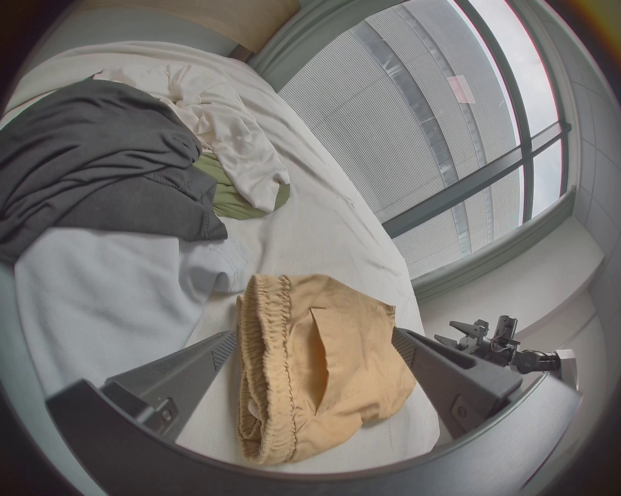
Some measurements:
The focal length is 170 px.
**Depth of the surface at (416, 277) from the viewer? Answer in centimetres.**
The surface at (416, 277) sits about 164.3 centimetres away.

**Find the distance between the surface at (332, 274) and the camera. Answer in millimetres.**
Its depth is about 316 millimetres.

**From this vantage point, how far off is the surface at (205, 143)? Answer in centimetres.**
I'd say 17.3 centimetres.

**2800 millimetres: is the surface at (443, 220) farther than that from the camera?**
no

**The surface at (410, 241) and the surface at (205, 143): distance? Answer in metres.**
That's roughly 1.622 metres.

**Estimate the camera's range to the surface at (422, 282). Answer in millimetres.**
The depth is 1520 millimetres.

